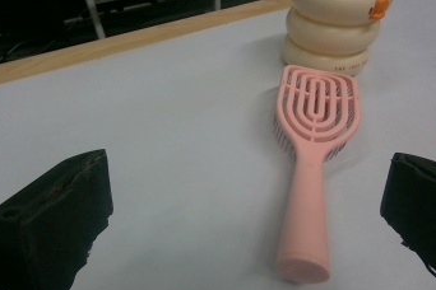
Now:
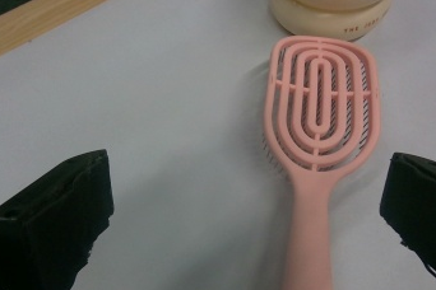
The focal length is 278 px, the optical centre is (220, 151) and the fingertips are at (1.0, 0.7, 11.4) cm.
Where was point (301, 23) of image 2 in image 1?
[303, 62]
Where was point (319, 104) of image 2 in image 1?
[316, 102]
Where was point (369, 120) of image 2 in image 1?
[352, 113]
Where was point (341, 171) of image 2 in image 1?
[332, 142]
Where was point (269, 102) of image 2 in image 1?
[280, 95]
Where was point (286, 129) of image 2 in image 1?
[292, 113]
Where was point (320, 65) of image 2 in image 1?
[317, 82]
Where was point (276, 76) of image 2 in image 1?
[285, 82]
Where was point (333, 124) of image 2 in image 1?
[326, 113]
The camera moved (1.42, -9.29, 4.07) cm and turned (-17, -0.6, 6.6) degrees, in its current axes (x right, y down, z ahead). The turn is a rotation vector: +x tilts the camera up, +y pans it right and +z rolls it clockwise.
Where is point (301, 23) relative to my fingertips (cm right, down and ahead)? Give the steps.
Same point in image 1: (303, 62)
Lens distortion: small
Without the rotation = (303, 62) rotated by (17, 0.6, -6.6) degrees = (302, -54)
Parallax in y = -54 - 23 = -77 px
Pixels from centre = -54 - 151 = -205 px
Depth = (focal length * move down - pixels from centre * move ahead) / parallax = (278 * (-9.29) - (-205) * 4.07) / (-77) = (-2582.62 - (-834.35)) / (-77) = -1748.27 / (-77) = 22.7 cm
Right of the camera ≈ 6.7 cm
Down from the camera ≈ -10.6 cm
Offset = (right, down, depth) - fingertips = (6.7, -10.6, 22.7) - (1.0, 0.7, 11.4) = (5.7, -11.3, 11.3) cm
Would the fingertips close on that exact spot? no
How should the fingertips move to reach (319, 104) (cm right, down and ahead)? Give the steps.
Same point in image 1: (316, 102)
Lens distortion: small
Without the rotation = (316, 102) rotated by (17, 0.6, -6.6) degrees = (318, -4)
Parallax in y = -4 - 104 = -108 px
Pixels from centre = -4 - 151 = -155 px
Depth = (focal length * move down - pixels from centre * move ahead) / parallax = (278 * (-9.29) - (-155) * 4.07) / (-108) = (-2582.62 - (-630.85)) / (-108) = -1951.77 / (-108) = 18.1 cm
Right of the camera = (x - centre x) * depth / focal length = (319 - 220) * 18.1 / 278 = 6.4 cm
Down from the camera = (y - centre y) * depth / focal length = (104 - 151) * 18.1 / 278 = -3.1 cm
Offset = (right, down, depth) - fingertips = (6.4, -3.1, 18.1) - (1.0, 0.7, 11.4) = (5.4, -3.8, 6.7) cm
Would the fingertips close on that exact spot? no
